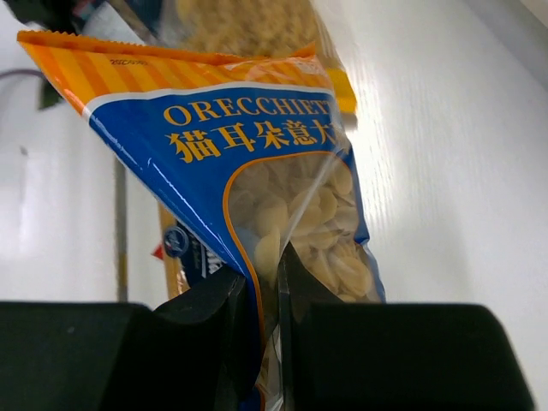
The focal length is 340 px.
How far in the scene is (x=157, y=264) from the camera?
0.384 meters

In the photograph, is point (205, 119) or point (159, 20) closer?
point (205, 119)

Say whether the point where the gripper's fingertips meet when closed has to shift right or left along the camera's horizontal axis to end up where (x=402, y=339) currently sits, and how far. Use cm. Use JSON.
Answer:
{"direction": "right", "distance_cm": 1.7}

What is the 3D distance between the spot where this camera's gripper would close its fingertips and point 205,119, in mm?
60

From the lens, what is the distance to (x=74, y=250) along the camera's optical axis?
1.353 ft

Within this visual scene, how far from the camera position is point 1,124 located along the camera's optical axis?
474mm

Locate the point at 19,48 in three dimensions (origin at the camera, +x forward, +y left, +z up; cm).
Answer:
(48.3, 38.1, 22.5)

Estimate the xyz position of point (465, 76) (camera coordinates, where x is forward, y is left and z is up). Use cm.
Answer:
(33.0, -18.2, 12.6)

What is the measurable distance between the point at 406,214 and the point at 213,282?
272 millimetres

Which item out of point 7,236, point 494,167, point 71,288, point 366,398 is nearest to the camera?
point 366,398

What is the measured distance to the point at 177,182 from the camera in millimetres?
111

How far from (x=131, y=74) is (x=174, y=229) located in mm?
216

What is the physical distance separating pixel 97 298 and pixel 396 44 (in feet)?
1.451

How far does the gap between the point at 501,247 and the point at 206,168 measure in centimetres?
29.6

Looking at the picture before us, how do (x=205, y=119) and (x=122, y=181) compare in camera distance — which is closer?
(x=205, y=119)

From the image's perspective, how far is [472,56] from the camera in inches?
13.04

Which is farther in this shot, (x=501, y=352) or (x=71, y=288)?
(x=71, y=288)

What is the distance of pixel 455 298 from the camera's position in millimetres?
306

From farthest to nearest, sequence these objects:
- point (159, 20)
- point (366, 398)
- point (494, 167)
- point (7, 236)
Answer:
point (7, 236) → point (159, 20) → point (494, 167) → point (366, 398)

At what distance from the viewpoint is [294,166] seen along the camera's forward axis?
0.476ft

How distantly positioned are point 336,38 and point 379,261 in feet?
0.808

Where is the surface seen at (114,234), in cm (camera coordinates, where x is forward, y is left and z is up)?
(40.1, 20.1, -3.7)

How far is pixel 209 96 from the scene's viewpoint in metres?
0.145

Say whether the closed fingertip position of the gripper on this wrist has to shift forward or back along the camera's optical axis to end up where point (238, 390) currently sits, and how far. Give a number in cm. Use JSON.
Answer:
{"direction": "back", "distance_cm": 5.4}

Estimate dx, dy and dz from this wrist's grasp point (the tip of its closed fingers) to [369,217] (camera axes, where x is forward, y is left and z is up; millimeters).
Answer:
(186, -93, 5)

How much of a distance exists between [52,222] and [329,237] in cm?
41.6

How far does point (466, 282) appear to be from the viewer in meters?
0.305
